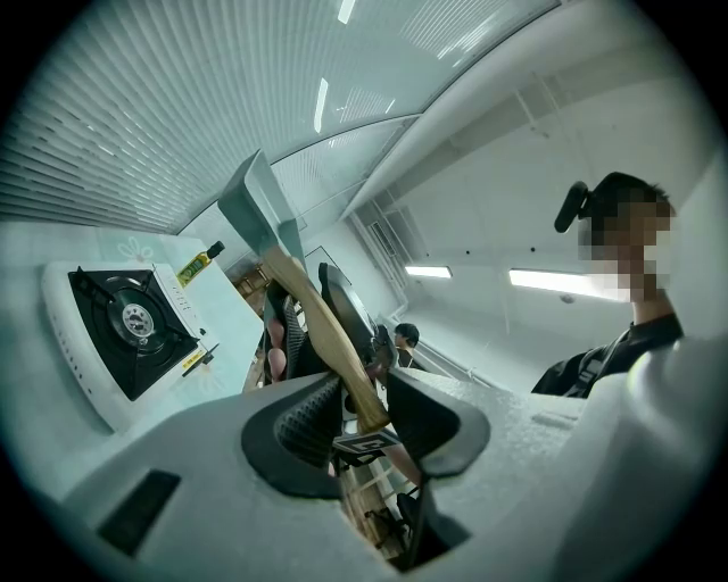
Input: Tell me the distance from the camera to the spot at x=304, y=418. Use a full sentence.
Output: The camera sees the spot at x=304, y=418 at a depth of 6.8 cm.
Input: From the camera, how far is the spot at x=347, y=387? Use a full sentence.
Output: The spot at x=347, y=387 lies at roughly 8.6 cm from the camera.
Input: Range to the spot at x=476, y=349? Use a full sentence.
Output: In this image, the depth of the spot at x=476, y=349 is roughly 250.8 cm.
Input: Need depth of the spot at x=262, y=227 from the camera. Tell me briefly.
Output: The spot at x=262, y=227 is at a depth of 12.6 cm.
Input: Please determine whether the spot at x=334, y=132 is closer to the camera than the spot at x=408, y=283. (yes/no)
Output: yes
Input: Determine the distance from the spot at x=408, y=283 to the spot at x=304, y=418. Use a full sentence.
Output: The distance of the spot at x=408, y=283 from the spot at x=304, y=418 is about 415.7 cm.
Input: how far is it the spot at x=334, y=132 to the spot at x=346, y=255
Use a full sentence.
Output: The actual distance between the spot at x=334, y=132 and the spot at x=346, y=255 is close to 304.9 cm.
Input: Judge whether the spot at x=346, y=255 lies more than 200 cm away from the camera. (yes/no)
Output: yes
